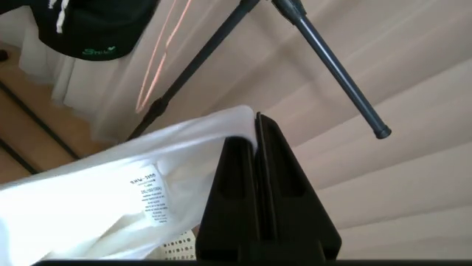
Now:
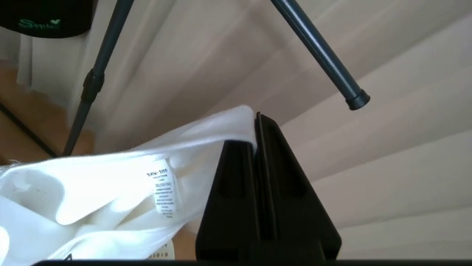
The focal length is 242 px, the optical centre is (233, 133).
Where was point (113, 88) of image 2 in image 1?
[144, 104]
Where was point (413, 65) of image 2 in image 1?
[416, 100]
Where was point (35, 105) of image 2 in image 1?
[65, 118]
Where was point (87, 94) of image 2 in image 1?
[149, 116]
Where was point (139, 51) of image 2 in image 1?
[175, 75]
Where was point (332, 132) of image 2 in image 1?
[348, 149]
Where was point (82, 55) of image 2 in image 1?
[119, 76]
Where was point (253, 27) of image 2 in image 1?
[284, 63]
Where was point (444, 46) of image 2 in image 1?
[439, 87]
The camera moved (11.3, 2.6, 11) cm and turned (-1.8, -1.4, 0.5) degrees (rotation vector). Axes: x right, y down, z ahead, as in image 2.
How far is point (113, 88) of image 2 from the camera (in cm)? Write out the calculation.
Match in image 1: (144, 104)
Lens distortion: small
With the camera's turn undone = (144, 104) rotated by (1.8, 1.4, -0.5) degrees = (150, 97)
Disparity in x = 150 − 113 = 37 px
Pixels from centre = 150 − 233 = -83 px
Depth = (focal length × move right − pixels from centre × move ahead) / disparity = (242 × 11.3 − (-83) × 11) / 37 = (2734.6 − (-913)) / 37 = 3647.6 / 37 = 98.6 cm
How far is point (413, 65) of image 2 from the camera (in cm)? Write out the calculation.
Match in image 1: (416, 100)
Lens distortion: small
With the camera's turn undone = (416, 100) rotated by (1.8, 1.4, -0.5) degrees = (426, 90)
Disparity in y = 90 − 65 = 25 px
Pixels from centre = 90 − 133 = -43 px
Depth = (focal length × move down − pixels from centre × move ahead) / disparity = (242 × 2.6 − (-43) × 11) / 25 = (629.2 − (-473)) / 25 = 1102.2 / 25 = 44.1 cm
